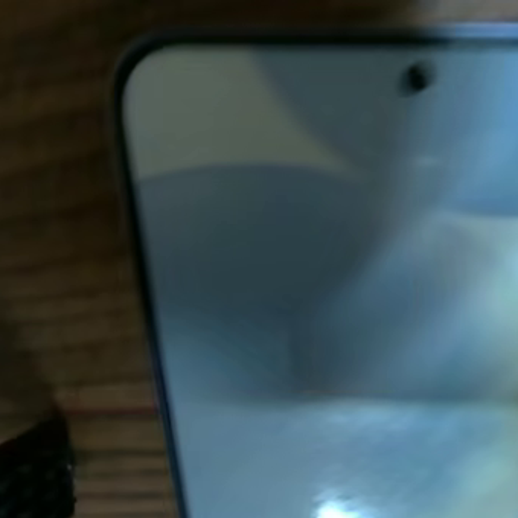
**Question:** Sideways and up-down adjustment to point the claw at the phone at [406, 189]? (in millimeters) Reply in plain English.
**Answer:** The in-plane displacement between the gripper axis and the phone amounts to 15 mm to the right and 52 mm up.

